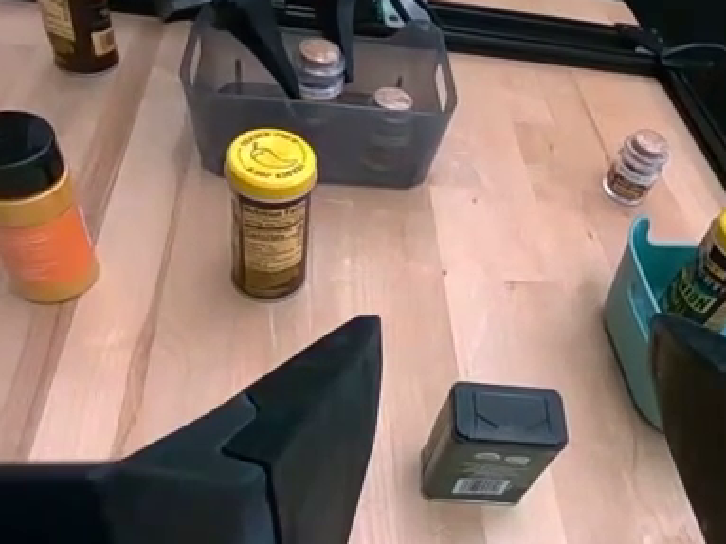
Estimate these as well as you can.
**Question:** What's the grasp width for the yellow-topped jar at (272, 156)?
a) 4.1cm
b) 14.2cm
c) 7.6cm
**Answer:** a)

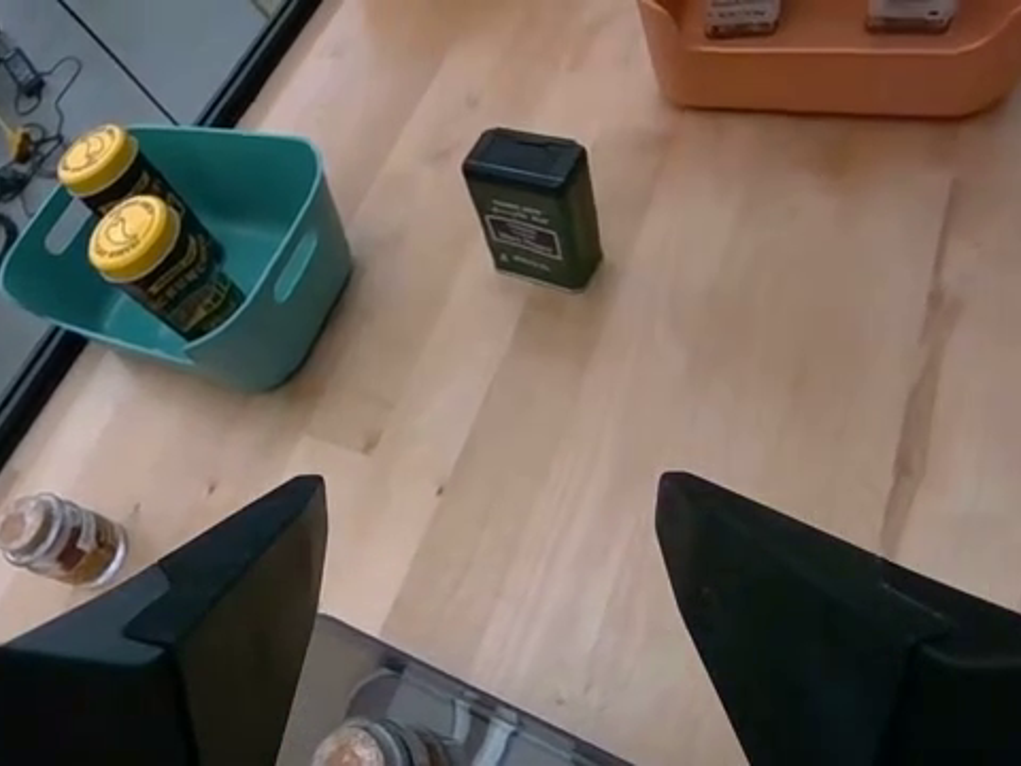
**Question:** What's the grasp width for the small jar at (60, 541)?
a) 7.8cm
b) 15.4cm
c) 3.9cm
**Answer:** c)

